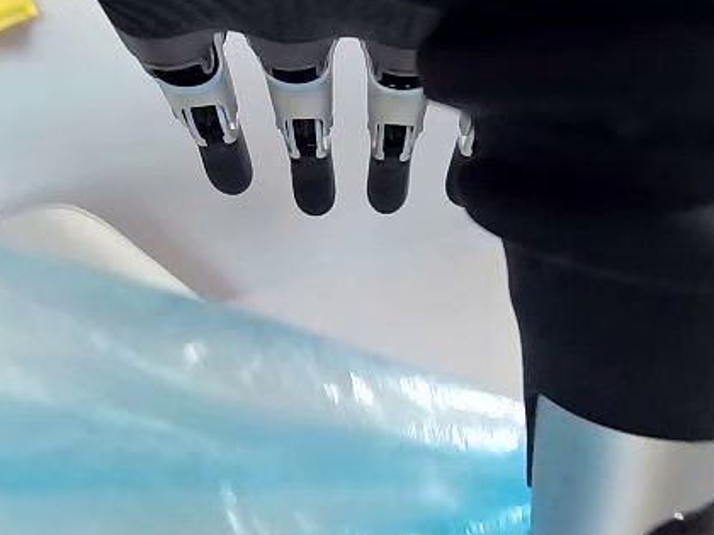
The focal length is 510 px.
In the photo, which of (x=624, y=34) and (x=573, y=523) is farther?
(x=573, y=523)

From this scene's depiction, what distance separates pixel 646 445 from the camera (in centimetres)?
6.8

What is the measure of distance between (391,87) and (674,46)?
13.2cm

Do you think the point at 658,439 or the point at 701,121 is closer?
the point at 701,121

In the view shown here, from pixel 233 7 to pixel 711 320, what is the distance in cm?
8.2

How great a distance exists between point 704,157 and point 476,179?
0.027 meters

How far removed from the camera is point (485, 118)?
64 mm

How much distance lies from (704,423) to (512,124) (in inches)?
1.86

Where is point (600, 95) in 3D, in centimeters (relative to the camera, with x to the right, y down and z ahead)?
(2.5, -1.8, 5.1)

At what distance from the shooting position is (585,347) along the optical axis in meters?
0.065

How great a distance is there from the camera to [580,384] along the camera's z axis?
70 mm

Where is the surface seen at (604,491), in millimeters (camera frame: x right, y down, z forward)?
(38, 35, 75)

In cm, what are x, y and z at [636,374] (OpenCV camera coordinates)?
(3.6, 1.4, 6.3)

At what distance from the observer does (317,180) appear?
20.0 centimetres

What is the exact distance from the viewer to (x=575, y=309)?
6.4cm

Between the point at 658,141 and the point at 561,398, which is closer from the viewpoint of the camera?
the point at 658,141

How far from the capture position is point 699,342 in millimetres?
58

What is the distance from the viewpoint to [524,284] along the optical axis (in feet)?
0.232

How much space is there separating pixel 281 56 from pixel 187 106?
1.16 inches

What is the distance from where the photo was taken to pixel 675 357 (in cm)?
6.0
